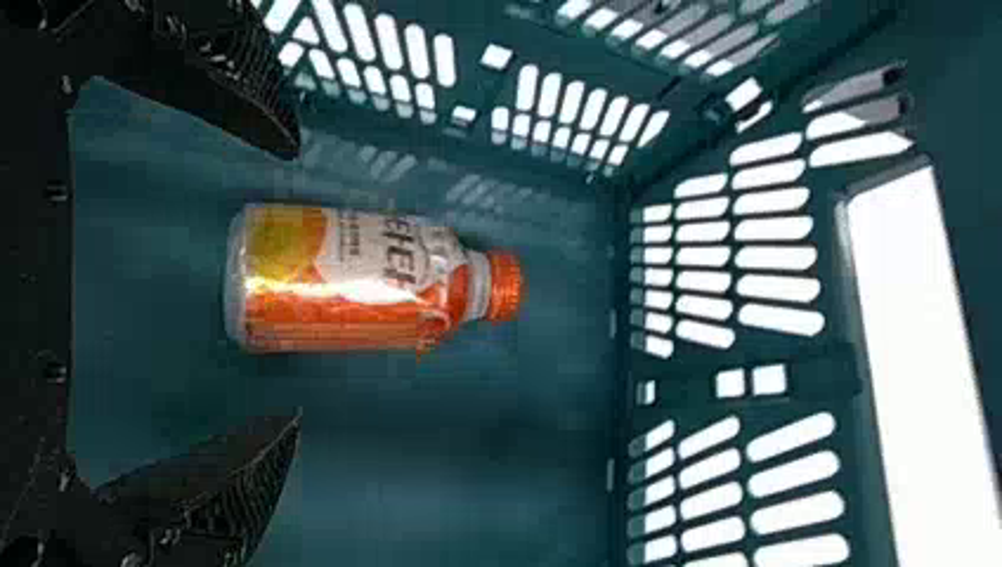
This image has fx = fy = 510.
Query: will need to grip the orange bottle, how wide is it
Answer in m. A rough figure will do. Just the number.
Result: 0.06
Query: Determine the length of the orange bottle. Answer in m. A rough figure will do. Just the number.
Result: 0.14
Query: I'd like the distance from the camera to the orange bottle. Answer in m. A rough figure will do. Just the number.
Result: 0.23
